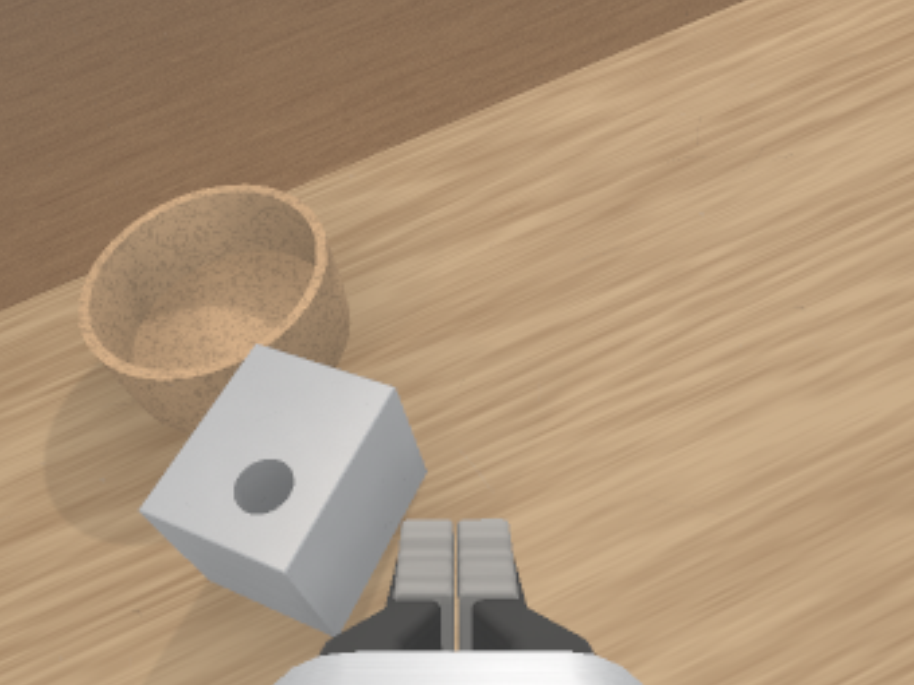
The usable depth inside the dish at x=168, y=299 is 3.4cm.
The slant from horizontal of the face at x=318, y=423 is 0°.
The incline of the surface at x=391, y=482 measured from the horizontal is 90°.
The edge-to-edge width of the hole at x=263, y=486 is 1.9cm.
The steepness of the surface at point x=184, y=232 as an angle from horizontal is 89°.
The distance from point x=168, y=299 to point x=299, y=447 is 15.0cm.
